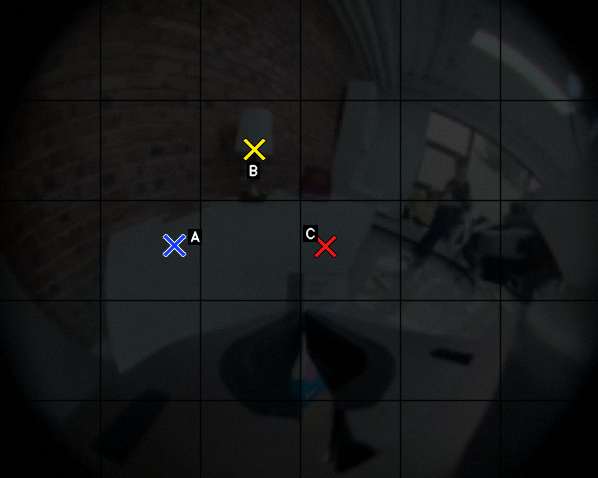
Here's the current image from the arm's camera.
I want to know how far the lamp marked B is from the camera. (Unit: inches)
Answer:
17.8 inches
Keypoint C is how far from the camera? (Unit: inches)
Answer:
15.6 inches
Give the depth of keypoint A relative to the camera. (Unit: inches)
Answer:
11.2 inches
